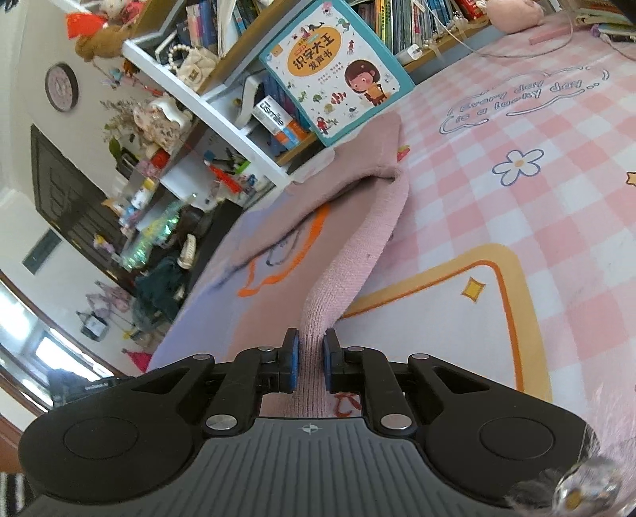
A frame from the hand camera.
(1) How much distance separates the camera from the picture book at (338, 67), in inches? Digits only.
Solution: 20.3
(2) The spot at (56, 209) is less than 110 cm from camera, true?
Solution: No
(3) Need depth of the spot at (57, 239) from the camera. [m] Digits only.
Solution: 2.071
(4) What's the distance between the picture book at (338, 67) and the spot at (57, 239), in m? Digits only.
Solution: 2.917
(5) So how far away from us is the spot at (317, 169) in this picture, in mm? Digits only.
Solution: 567
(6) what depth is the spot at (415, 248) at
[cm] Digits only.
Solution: 20.3
